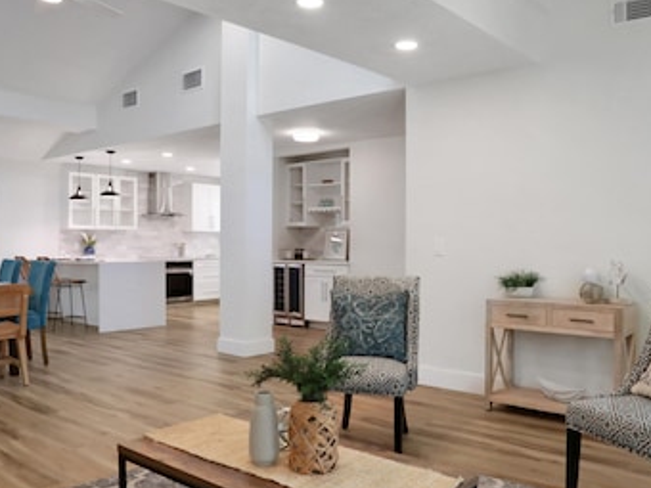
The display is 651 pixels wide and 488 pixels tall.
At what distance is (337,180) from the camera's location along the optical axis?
8.82 meters

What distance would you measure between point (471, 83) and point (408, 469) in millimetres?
3533

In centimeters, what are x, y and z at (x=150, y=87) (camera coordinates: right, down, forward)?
(-225, -203, 815)

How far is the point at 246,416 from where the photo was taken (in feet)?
14.1

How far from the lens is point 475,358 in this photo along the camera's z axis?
485cm

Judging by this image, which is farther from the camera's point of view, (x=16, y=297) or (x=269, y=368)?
(x=16, y=297)

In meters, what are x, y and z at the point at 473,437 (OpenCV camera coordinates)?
(0.92, 1.20, 3.81)

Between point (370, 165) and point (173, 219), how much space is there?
5270mm

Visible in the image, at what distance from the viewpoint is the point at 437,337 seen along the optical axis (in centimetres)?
509

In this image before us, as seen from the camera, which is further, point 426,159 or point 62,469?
point 426,159

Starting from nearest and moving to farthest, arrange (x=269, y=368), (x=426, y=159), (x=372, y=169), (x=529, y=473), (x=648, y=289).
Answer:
(x=269, y=368) → (x=529, y=473) → (x=648, y=289) → (x=426, y=159) → (x=372, y=169)

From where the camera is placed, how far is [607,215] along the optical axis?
4.20 m

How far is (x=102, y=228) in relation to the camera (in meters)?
11.2

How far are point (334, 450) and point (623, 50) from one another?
11.5 ft

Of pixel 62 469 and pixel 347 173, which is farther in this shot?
pixel 347 173

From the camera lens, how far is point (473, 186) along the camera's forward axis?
485 cm

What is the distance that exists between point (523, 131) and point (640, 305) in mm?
1498

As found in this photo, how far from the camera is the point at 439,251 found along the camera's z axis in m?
5.06

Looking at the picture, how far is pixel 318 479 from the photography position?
6.61 feet

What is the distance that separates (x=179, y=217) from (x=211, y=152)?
318cm

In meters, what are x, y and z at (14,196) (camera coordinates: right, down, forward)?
(-5.10, -0.79, 10.48)

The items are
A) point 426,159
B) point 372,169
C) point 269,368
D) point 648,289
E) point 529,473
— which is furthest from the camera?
point 372,169

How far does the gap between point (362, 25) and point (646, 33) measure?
1933 millimetres
